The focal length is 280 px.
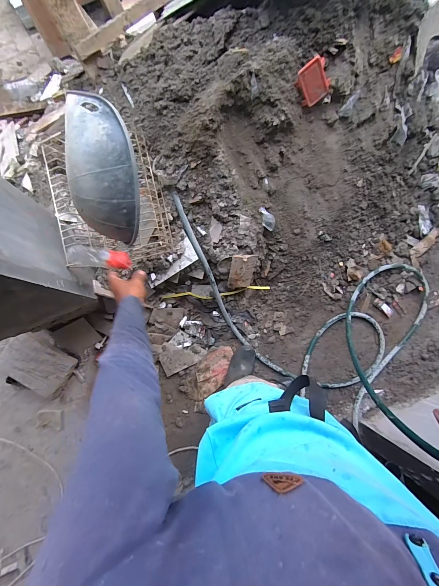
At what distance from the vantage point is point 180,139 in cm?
95.5

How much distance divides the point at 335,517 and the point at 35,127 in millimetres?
2022

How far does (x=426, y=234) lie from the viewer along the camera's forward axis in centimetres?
144.3

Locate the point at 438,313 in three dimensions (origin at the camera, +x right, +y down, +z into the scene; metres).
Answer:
(1.120, 0.106, 1.451)

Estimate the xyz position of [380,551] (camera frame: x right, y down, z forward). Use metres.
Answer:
(0.112, 0.180, 0.197)

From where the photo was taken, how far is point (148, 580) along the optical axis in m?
0.152

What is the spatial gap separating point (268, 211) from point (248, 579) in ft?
3.622

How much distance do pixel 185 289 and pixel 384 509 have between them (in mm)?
1063

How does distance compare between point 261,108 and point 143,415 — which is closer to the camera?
point 143,415

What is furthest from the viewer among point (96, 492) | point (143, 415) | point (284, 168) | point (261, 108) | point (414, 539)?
point (284, 168)

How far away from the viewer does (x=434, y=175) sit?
141.1 cm

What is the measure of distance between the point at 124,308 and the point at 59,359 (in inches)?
38.85

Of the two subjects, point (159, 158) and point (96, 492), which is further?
point (159, 158)

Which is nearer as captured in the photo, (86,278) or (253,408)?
(253,408)

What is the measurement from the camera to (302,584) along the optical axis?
0.560 feet

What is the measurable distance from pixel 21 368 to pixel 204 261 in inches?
39.41

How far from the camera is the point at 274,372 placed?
1.405 metres

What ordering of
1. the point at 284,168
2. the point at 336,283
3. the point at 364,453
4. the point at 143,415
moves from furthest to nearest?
the point at 336,283
the point at 284,168
the point at 364,453
the point at 143,415

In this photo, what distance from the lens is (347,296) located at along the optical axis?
4.666 feet

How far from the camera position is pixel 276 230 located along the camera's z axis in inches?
47.30

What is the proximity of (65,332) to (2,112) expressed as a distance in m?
1.547

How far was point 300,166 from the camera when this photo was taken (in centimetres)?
112.1

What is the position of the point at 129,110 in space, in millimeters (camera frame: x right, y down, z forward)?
(-354, -722, 1122)
